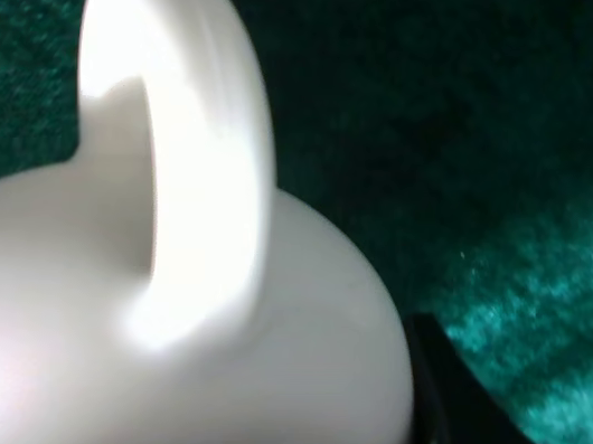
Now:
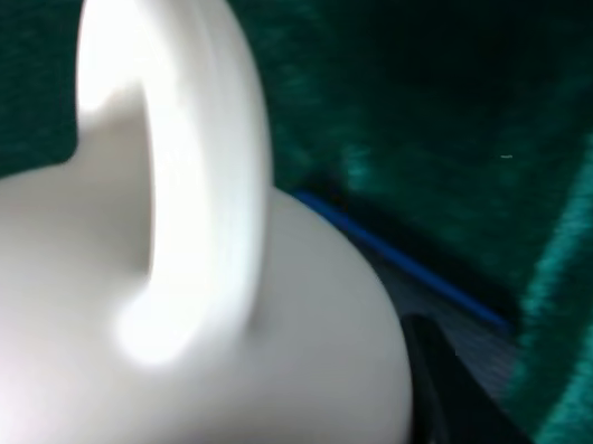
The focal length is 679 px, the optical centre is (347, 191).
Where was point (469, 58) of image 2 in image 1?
out of view
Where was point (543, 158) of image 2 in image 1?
out of view
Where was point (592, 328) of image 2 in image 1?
out of view
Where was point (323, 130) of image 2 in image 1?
out of view
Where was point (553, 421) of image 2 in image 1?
out of view
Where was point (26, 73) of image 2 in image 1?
out of view
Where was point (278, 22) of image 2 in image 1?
out of view
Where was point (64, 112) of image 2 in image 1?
out of view
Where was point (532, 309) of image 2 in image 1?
out of view
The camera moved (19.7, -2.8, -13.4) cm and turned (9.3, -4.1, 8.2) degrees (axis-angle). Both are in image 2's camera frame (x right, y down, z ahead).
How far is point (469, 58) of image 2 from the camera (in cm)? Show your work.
In image 1: out of view, so can't triangulate
Estimated depth ≈ 26.0 cm
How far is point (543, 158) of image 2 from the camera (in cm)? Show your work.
In image 1: out of view, so can't triangulate
Estimated depth ≈ 27.2 cm
